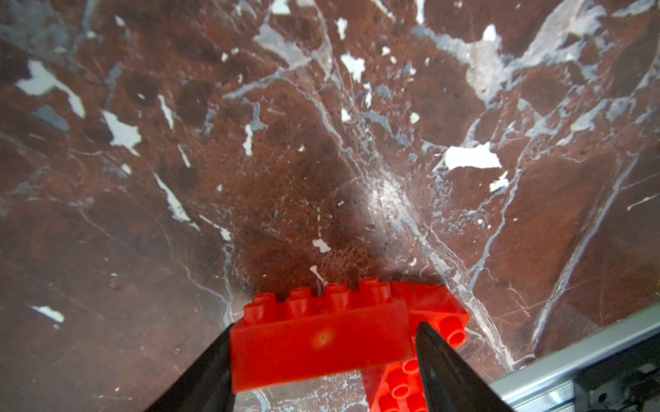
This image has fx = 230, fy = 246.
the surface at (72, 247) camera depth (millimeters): 90
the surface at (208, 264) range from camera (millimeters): 100
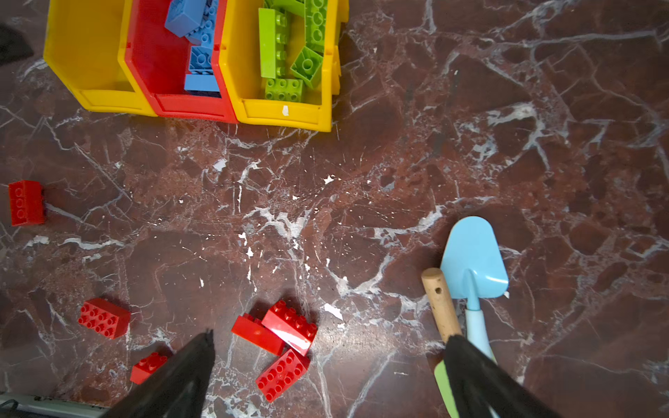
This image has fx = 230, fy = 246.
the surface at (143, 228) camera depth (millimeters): 353
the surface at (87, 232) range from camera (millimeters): 370
